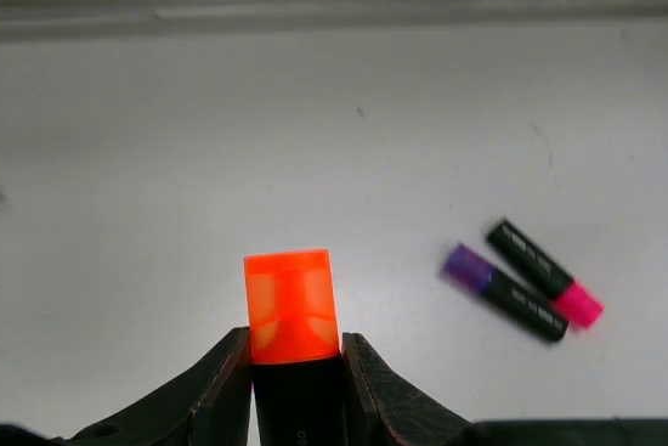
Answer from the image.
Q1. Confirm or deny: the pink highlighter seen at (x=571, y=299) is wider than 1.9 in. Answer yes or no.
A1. No

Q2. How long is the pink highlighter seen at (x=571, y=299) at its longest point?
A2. 4.1 in

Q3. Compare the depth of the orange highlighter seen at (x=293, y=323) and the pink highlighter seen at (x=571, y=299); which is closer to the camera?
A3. The orange highlighter

